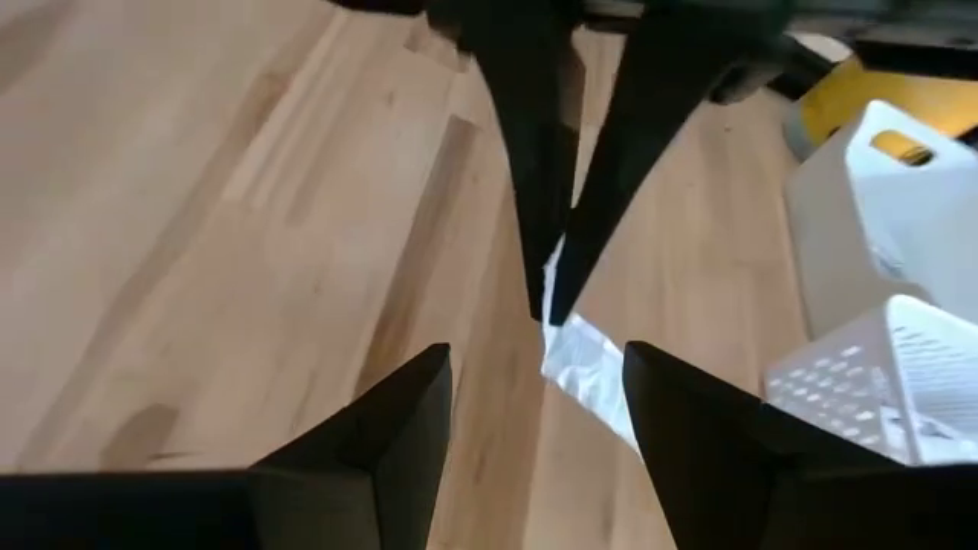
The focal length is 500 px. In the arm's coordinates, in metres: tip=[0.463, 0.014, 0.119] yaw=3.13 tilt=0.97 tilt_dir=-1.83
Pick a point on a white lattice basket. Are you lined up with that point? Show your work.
White lattice basket: at (880, 379)
Spot straight below the gripper: (422, 468)
Error right in the picture ~ 0.193 m
Error up in the picture ~ 0.039 m
Picture right, in the arm's axes = (cos(yaw), sin(yaw)) = (cos(3.13), sin(3.13)) = (-1.000, 0.012)
Picture up, in the arm's axes = (-sin(yaw), cos(yaw)) = (-0.012, -1.000)
Move = error right * picture right + error up * picture up = 0.193 * (-1.000, 0.012) + 0.039 * (-0.012, -1.000) = (-0.193, -0.037) m
New position = tip + move = (0.463, 0.014) + (-0.193, -0.037) = (0.270, -0.023) m
Length of the move = sqrt((-0.193)**2 + (-0.037)**2) = 0.197 m
Lined up (within 0.02 m)? 0.197 >= 0.02, so no
